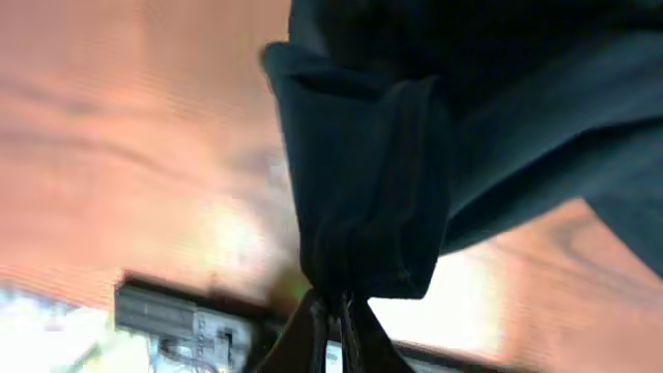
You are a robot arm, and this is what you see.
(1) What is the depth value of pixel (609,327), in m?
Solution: ~0.330 m
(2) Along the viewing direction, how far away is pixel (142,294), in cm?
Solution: ~38.5 cm
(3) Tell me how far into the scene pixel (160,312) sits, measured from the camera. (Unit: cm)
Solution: ~38.3 cm
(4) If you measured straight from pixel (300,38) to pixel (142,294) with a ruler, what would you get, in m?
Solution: ~0.331 m
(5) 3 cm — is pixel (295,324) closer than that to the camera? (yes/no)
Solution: No
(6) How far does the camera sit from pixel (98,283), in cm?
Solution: ~40.9 cm
